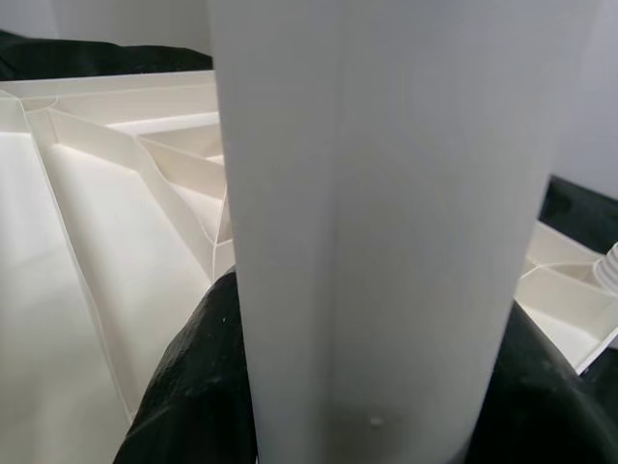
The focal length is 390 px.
<question>Tell me whether the spot at (33, 264) is closer to the camera than the spot at (267, 381). (yes/no)</question>
<answer>No.</answer>
<question>Estimate the camera's range to the spot at (258, 407). Give it in inches. Digits only.</question>
<answer>2.4</answer>
<question>What's the distance between the spot at (292, 393) and the spot at (258, 407) in inches? Digits only.</question>
<answer>0.3</answer>
